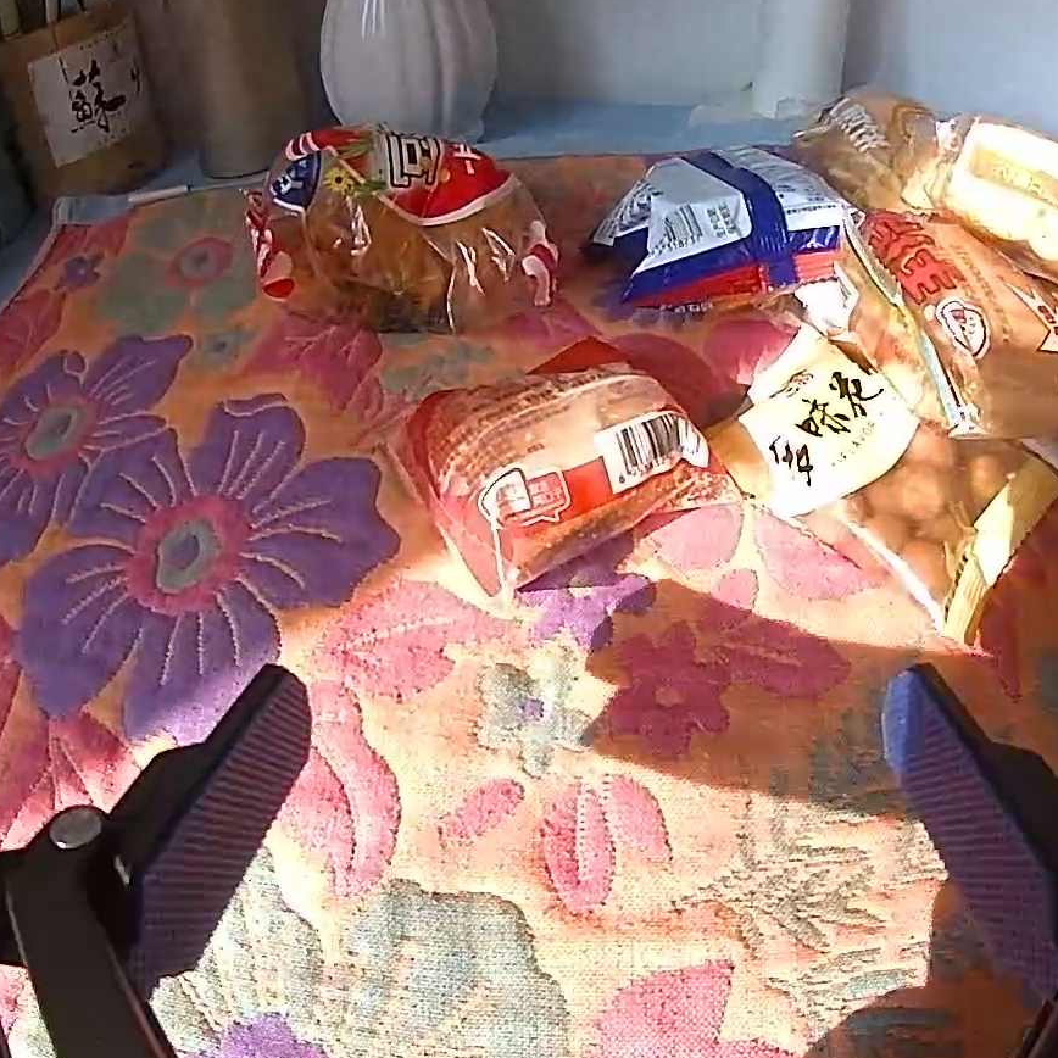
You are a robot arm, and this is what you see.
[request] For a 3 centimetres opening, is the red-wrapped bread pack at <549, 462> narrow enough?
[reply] No
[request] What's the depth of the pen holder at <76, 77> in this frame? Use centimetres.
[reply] 31.1 centimetres
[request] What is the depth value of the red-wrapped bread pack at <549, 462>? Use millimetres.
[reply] 166 millimetres
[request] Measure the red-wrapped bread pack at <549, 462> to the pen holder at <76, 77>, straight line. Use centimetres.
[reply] 39.1 centimetres
